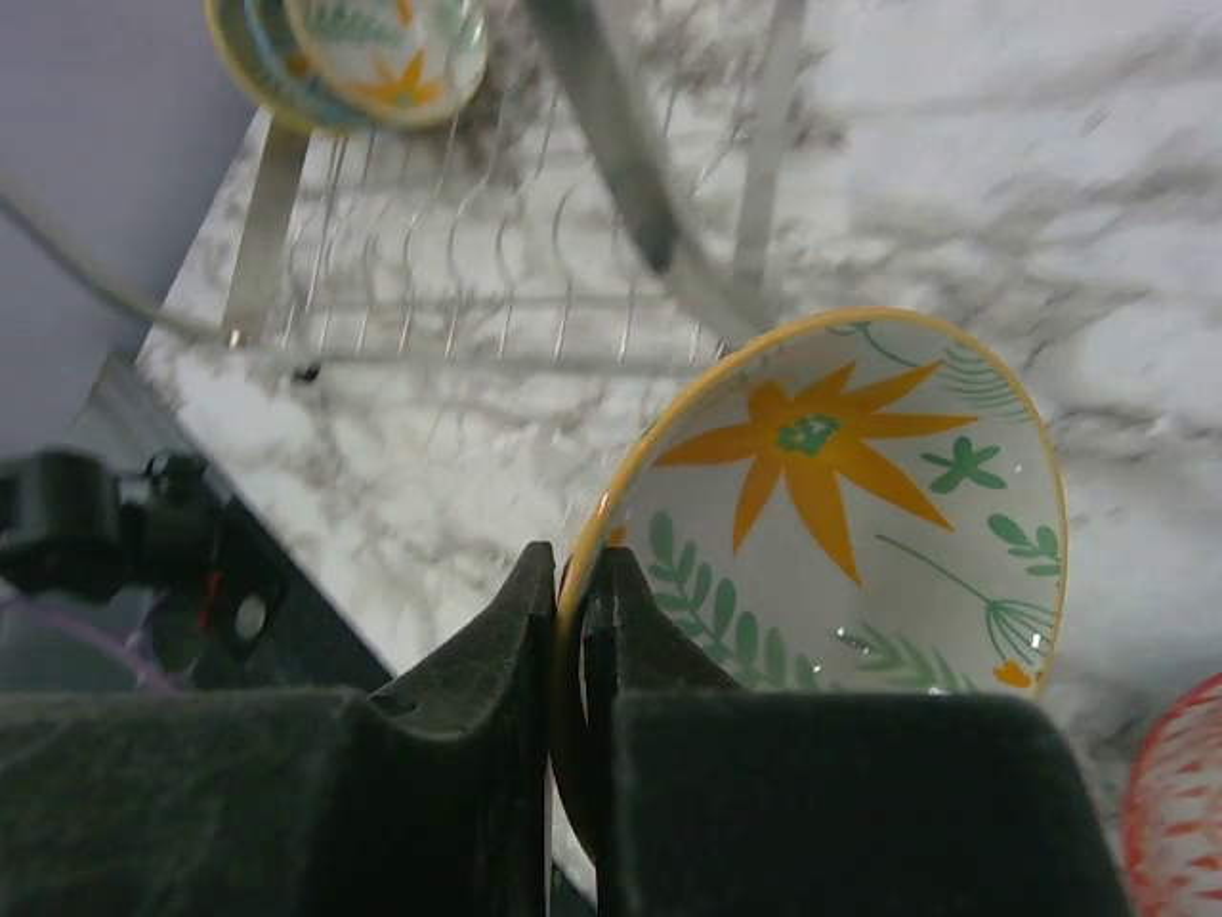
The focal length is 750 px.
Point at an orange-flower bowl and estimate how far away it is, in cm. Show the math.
Location: (405, 62)
Edge pixels: (312, 63), (485, 63)
Size in the image = 485 - 312 = 173 px
Physical size ≈ 10.3 cm
Distance = focal length * physical size / size in the image = 750 * 10.3 / 173 = 44.7 cm
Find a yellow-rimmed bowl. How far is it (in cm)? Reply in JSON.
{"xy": [837, 511], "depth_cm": 17.7}
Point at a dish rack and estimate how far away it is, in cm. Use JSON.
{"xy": [516, 237], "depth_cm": 47.2}
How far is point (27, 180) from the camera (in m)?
0.615
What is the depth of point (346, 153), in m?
0.585
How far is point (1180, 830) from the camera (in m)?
0.235
